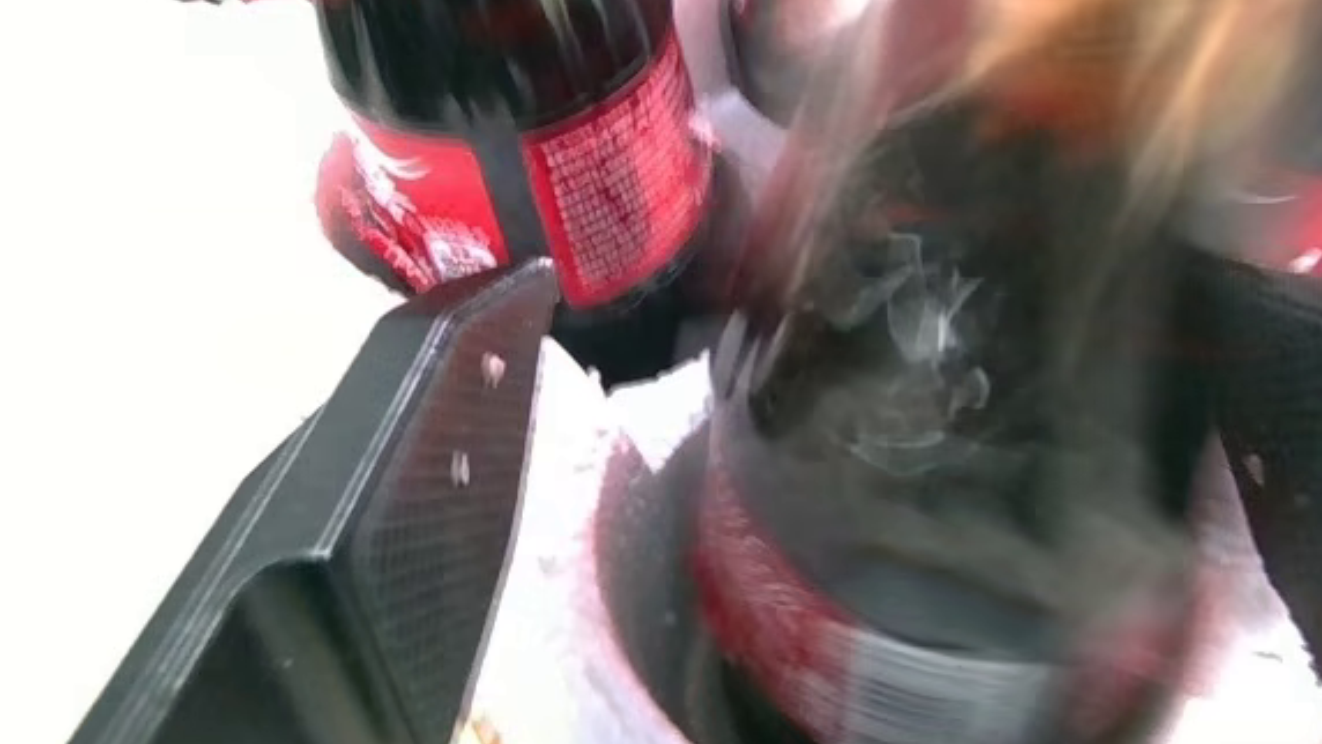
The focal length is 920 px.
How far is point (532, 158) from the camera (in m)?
0.139
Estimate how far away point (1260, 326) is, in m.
0.083
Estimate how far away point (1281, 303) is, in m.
0.080
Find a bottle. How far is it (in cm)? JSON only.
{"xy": [465, 153], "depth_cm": 13.8}
